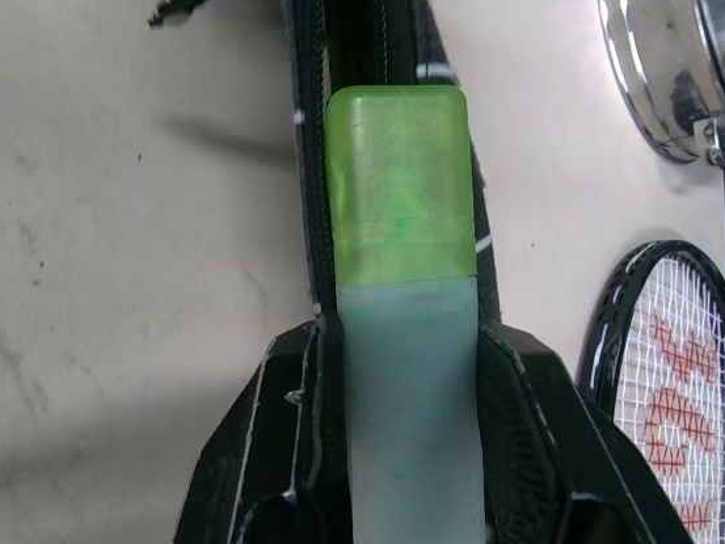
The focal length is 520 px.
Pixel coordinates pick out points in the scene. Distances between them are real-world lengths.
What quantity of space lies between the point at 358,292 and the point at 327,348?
0.01 metres

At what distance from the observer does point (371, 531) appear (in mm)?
88

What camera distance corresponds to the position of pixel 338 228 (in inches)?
3.60

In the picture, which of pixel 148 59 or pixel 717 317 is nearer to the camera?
pixel 148 59

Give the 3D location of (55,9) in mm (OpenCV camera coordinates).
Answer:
(-78, -67, 129)

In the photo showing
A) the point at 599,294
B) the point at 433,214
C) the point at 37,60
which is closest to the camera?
the point at 433,214

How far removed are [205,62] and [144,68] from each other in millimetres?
18

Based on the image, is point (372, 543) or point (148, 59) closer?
point (372, 543)

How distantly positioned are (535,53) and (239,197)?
20.3 centimetres

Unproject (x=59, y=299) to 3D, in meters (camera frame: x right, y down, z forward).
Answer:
(-0.074, 0.007, 0.124)

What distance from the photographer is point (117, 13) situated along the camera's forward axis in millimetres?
138

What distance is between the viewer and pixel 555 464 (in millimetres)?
61

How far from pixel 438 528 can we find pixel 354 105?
7.5 cm

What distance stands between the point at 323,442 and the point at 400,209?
42 millimetres

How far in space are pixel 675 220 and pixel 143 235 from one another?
373 mm

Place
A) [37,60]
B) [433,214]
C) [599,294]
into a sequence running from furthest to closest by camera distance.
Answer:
[599,294] → [37,60] → [433,214]

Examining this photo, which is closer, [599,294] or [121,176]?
[121,176]

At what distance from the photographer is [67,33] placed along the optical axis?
0.427 feet

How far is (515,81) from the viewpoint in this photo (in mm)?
265

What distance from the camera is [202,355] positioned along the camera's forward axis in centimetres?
14.5

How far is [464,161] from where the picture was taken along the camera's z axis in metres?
0.09

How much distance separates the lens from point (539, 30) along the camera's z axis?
285 millimetres

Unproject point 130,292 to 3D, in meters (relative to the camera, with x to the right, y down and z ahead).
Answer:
(-0.061, 0.006, 0.134)
